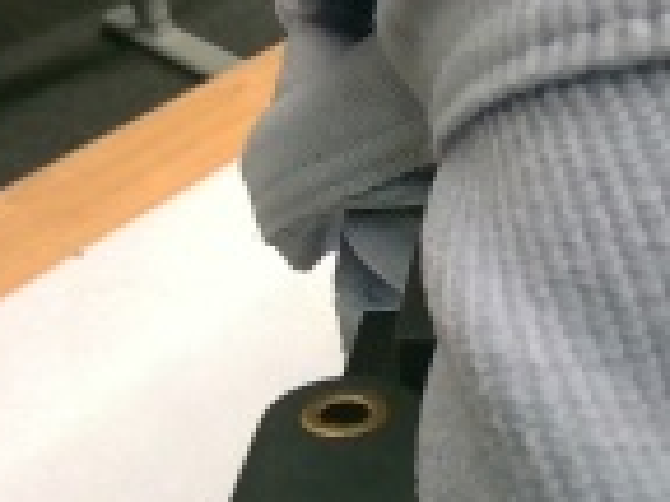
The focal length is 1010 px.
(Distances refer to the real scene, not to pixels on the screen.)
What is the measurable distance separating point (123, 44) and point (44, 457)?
69.50 inches

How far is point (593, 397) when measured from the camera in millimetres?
59

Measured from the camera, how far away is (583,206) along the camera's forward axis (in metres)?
0.06

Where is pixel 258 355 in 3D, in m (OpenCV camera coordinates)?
(-0.027, 0.039, 0.390)

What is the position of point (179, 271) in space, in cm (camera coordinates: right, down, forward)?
(-6.1, 0.9, 43.6)

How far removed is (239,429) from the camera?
364 millimetres

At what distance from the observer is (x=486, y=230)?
64mm

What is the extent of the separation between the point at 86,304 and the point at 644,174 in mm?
390

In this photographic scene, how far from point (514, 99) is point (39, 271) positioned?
1.449ft

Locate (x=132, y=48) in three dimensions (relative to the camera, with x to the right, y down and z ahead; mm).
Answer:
(-362, -377, 2025)

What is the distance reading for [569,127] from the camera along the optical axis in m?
0.06

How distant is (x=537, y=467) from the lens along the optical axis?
0.06 metres

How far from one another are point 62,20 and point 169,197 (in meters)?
1.74

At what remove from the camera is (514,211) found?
62 millimetres

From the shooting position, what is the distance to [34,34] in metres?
2.11

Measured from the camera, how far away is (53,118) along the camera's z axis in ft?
6.14

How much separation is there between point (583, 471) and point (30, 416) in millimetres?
353
